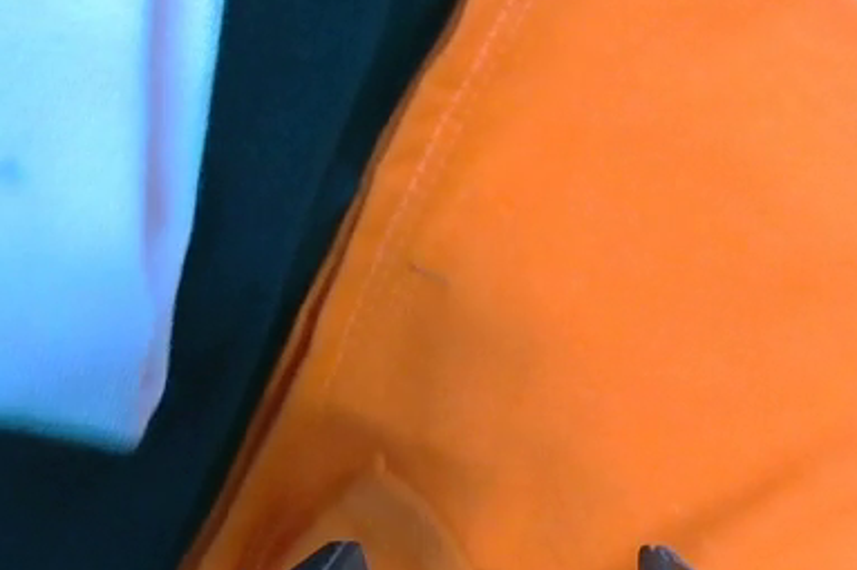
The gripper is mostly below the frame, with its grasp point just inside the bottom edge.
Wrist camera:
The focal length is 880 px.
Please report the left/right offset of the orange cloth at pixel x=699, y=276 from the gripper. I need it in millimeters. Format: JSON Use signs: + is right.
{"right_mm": 47}

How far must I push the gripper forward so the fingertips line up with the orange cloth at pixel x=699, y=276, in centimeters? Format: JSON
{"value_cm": 9.2}

